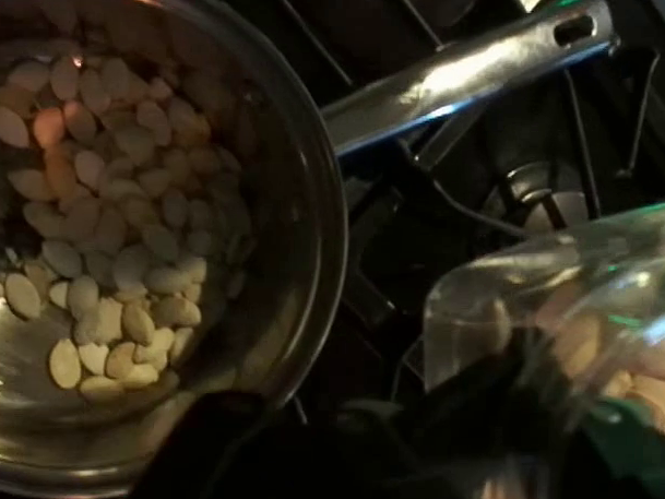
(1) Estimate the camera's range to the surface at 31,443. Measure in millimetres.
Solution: Approximately 334mm.
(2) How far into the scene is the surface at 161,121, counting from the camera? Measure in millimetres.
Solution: The depth is 361mm.
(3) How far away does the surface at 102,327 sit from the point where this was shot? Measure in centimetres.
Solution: Depth: 36.2cm.
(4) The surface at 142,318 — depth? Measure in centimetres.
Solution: 36.9cm, roughly.
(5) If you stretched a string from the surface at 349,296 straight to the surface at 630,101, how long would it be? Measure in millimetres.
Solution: approx 225mm
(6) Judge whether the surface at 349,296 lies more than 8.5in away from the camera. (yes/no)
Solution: Yes
